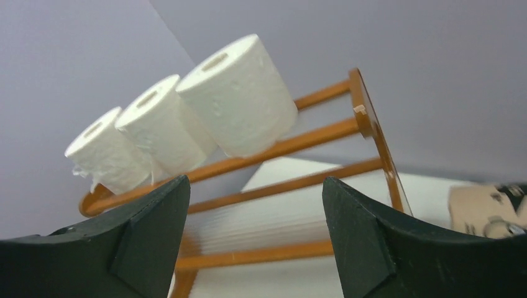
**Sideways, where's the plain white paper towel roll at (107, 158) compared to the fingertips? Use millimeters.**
230 left

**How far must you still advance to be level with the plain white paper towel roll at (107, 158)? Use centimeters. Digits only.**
16.8

